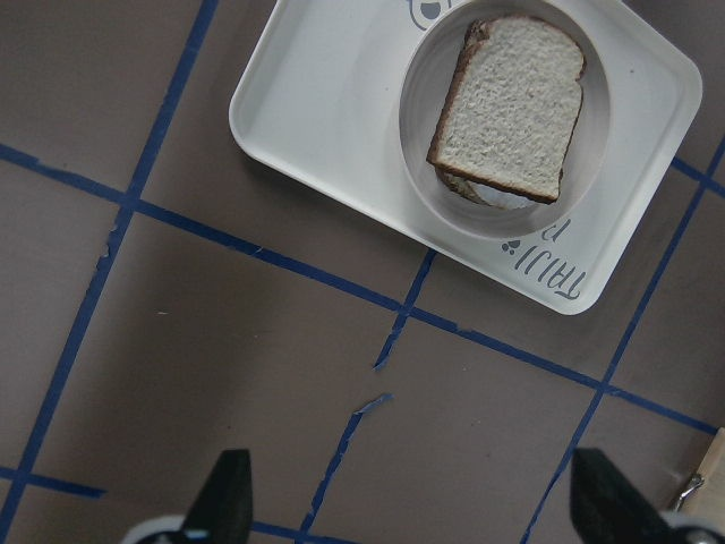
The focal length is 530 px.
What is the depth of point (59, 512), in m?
0.424
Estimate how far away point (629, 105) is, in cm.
48.7
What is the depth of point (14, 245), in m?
0.373
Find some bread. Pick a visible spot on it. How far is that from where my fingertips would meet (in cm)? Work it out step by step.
Where the fingertips would meet: at (406, 462), depth ≈ 16.0 cm
Bread: at (510, 113), depth ≈ 41.1 cm
Ahead = object depth - fingertip depth = 41.1 - 16.0 = 25.1 cm
Right of the fingertips ≈ 10.1 cm
Down from the fingertips ≈ -18.3 cm
Total distance = √(ahead² + right² + down²) = √(25.1² + 10.1² + (-18.3)²) = 32.7 cm
